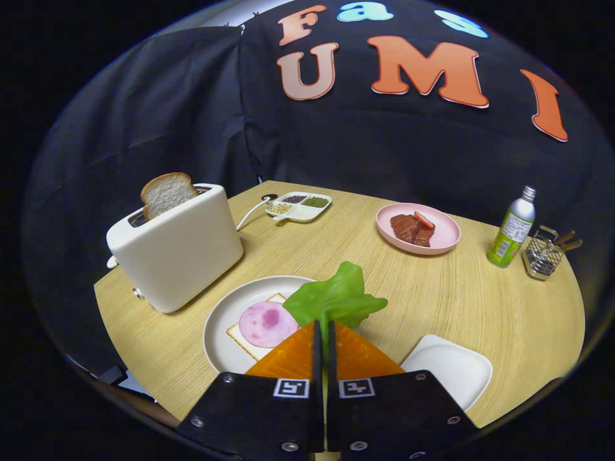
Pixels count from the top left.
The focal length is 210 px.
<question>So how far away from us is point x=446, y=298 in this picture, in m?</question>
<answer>around 0.262 m</answer>
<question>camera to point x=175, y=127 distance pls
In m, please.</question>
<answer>around 0.703 m</answer>
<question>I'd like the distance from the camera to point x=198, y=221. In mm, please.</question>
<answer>around 281 mm</answer>
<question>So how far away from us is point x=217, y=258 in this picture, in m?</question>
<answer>around 0.329 m</answer>
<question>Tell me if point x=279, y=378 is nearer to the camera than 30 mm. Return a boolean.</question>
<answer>false</answer>
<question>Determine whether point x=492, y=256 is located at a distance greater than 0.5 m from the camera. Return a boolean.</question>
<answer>false</answer>
